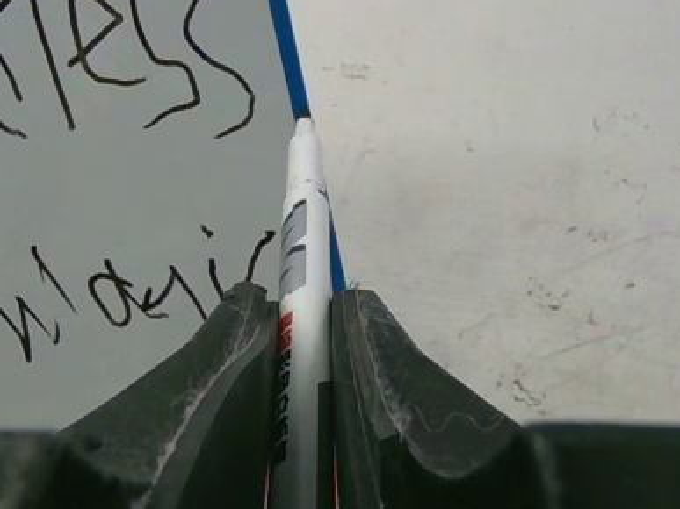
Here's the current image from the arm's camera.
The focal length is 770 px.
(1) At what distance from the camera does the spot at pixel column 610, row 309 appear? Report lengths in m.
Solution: About 0.391 m.
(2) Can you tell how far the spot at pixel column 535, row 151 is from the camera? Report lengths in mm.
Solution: About 467 mm.
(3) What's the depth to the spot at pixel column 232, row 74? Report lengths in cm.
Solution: About 26.0 cm.
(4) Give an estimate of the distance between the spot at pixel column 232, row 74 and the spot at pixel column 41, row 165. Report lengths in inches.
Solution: About 3.2 in.
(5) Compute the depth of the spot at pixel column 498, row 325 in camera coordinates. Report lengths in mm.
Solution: About 395 mm.
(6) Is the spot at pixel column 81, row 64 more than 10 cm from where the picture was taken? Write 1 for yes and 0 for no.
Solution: 1
